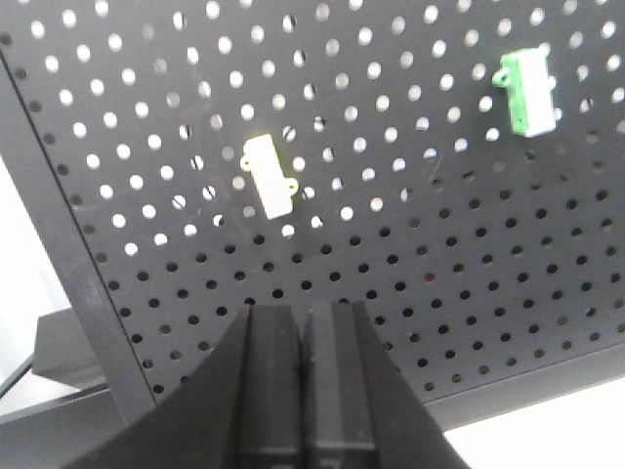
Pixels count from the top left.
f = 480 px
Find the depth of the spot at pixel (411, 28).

22.3 centimeters

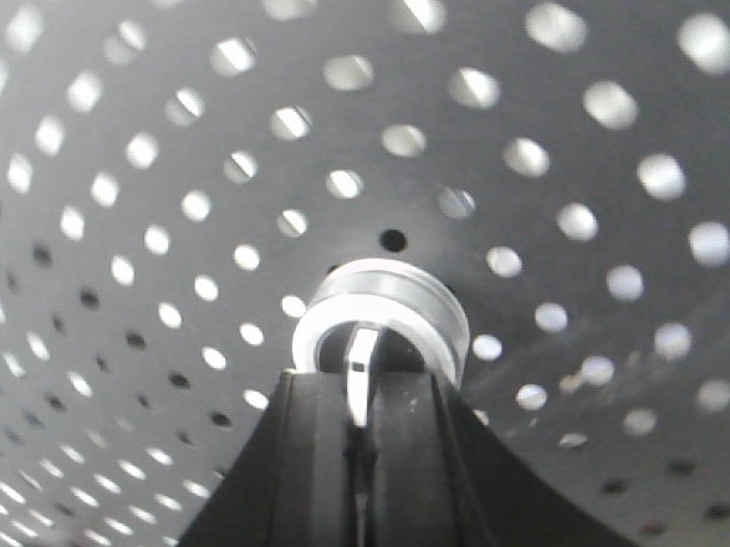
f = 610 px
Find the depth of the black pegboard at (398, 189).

12.9 centimeters

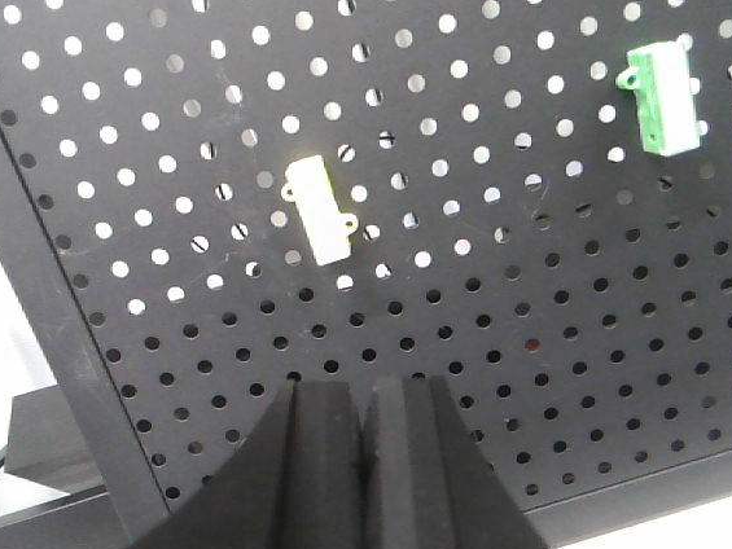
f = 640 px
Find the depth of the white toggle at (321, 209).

22.0 centimeters

